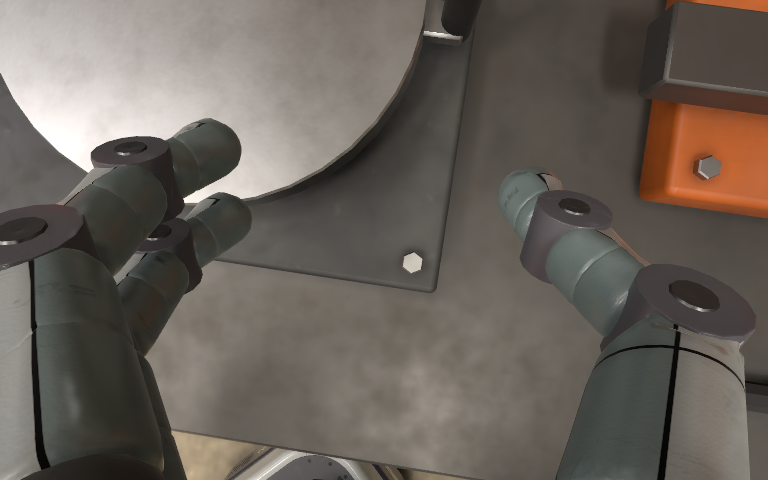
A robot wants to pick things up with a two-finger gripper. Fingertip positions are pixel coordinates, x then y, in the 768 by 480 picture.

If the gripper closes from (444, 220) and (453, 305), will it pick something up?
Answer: No

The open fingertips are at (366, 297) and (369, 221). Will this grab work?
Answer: No

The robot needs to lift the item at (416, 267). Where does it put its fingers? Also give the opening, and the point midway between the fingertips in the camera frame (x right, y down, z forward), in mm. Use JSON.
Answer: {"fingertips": [[392, 280], [431, 245]], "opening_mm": 36, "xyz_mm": [19, 16, 292]}

